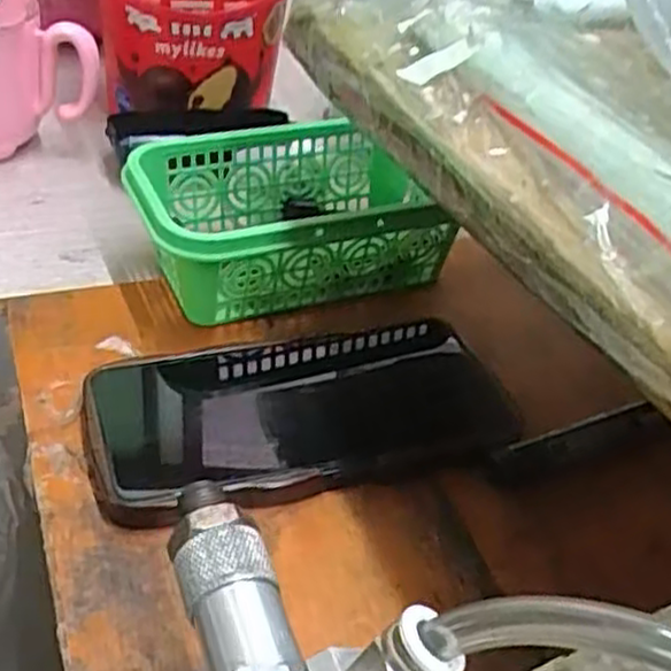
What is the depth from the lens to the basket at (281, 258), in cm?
41.5
